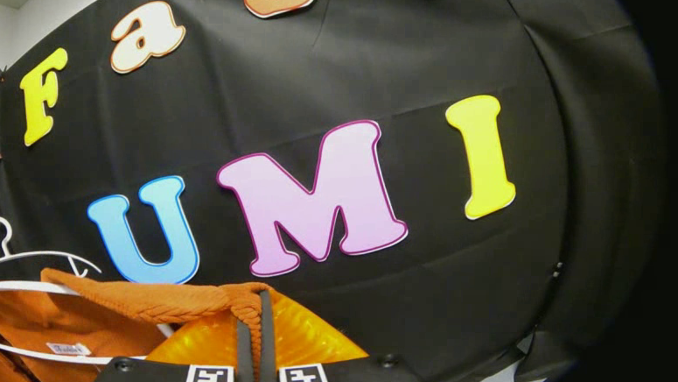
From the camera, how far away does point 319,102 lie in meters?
0.546

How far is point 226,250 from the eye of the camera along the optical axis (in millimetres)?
555

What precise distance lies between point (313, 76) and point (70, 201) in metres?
0.745

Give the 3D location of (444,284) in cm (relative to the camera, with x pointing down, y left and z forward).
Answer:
(25.2, -27.1, 61.3)

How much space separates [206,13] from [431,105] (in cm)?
59.3

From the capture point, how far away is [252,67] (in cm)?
52.9

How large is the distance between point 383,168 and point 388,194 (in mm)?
61

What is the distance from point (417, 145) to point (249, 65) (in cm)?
40.8

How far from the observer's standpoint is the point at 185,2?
0.489 m

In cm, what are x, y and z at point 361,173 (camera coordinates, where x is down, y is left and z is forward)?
(-3.7, -4.6, 55.6)

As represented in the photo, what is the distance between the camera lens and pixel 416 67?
0.556 metres

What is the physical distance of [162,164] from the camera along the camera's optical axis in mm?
527

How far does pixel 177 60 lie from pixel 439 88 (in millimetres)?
614

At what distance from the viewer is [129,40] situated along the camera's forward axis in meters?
0.476

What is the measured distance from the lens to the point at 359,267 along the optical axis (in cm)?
58.3

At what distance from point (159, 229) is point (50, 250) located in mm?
480

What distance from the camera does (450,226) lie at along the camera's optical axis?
0.595 m

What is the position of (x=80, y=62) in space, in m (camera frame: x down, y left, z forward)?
(-0.413, 0.701, 0.452)
